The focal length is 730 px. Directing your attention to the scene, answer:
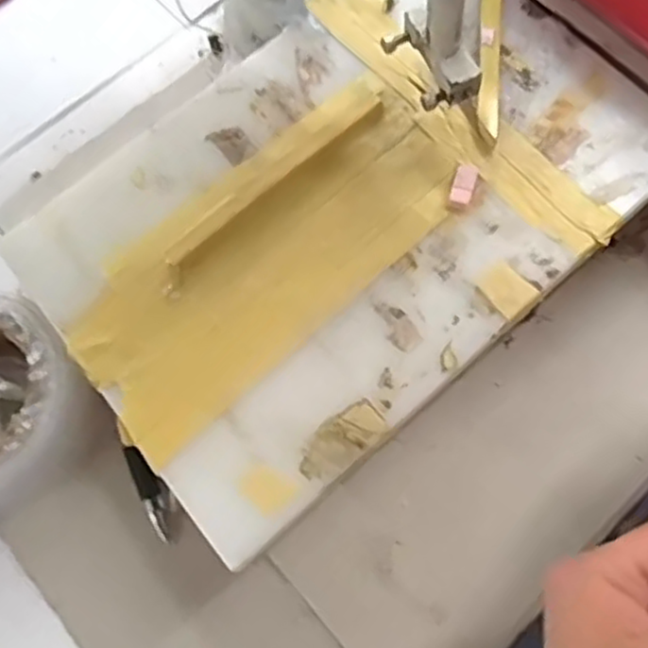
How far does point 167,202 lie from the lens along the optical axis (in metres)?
0.366

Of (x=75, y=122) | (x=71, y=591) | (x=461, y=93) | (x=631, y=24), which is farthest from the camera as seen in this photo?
(x=75, y=122)

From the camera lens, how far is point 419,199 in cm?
35.3

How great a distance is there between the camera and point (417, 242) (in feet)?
1.141

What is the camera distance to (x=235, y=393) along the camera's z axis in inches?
13.35

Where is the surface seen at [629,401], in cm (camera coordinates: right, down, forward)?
(16.0, 4.0, 37.8)

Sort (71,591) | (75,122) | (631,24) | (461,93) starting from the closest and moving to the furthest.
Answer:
(461,93)
(631,24)
(71,591)
(75,122)

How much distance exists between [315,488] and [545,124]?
209mm

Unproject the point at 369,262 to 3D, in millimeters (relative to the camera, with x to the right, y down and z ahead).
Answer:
(22, -30, 348)

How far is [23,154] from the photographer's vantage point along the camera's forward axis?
45.3 centimetres

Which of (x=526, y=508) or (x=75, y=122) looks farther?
(x=75, y=122)

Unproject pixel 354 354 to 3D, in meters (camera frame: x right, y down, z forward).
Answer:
(0.015, 0.013, 0.336)

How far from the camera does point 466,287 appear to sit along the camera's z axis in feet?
1.109

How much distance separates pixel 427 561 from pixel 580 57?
268 mm

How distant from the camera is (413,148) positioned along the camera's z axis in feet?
1.184

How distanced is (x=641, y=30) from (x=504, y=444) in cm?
22.0

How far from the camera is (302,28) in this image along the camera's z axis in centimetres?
38.2

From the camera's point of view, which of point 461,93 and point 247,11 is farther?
point 247,11

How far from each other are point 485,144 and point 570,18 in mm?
90

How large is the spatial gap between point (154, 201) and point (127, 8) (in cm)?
19.0

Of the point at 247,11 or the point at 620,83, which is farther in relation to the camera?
the point at 247,11

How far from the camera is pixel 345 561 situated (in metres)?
0.370

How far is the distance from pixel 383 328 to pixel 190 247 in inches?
3.98
